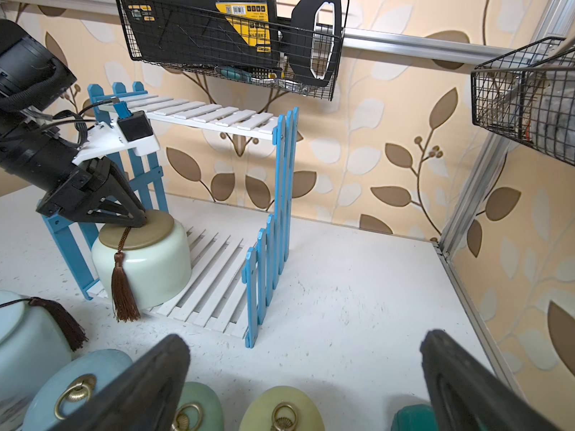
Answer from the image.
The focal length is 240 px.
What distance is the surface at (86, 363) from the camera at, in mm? About 261 mm.
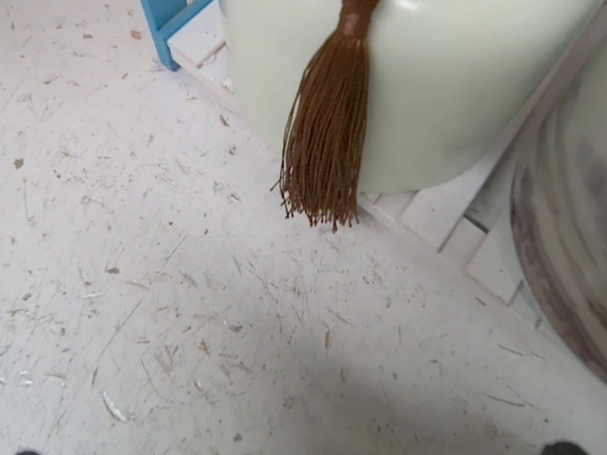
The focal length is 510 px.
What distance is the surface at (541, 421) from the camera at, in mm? About 196 mm.
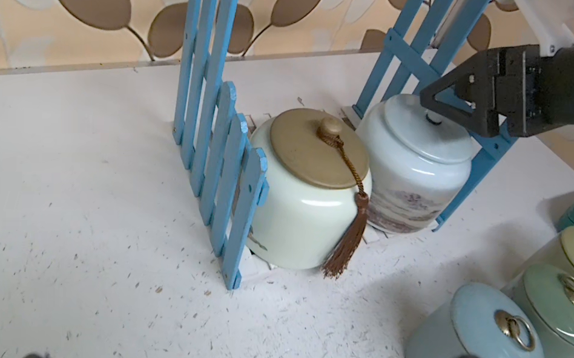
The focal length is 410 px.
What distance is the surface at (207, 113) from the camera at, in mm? About 381 mm.
